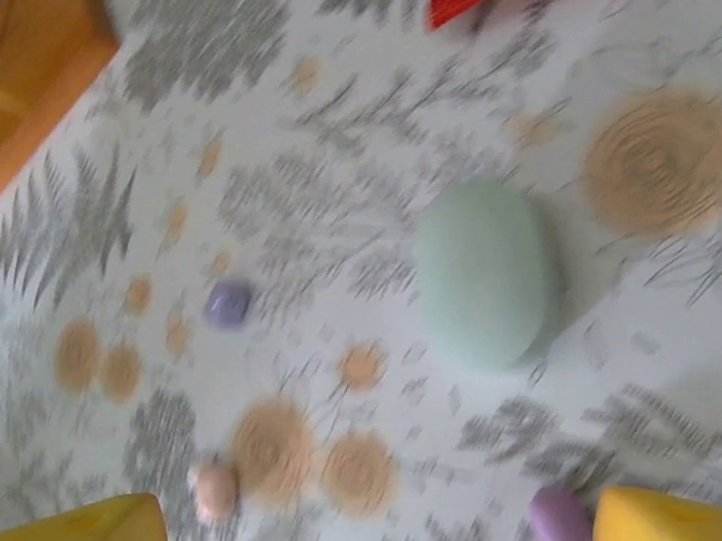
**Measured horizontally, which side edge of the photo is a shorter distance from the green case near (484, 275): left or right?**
right

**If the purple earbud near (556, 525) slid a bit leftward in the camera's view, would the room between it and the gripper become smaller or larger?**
smaller

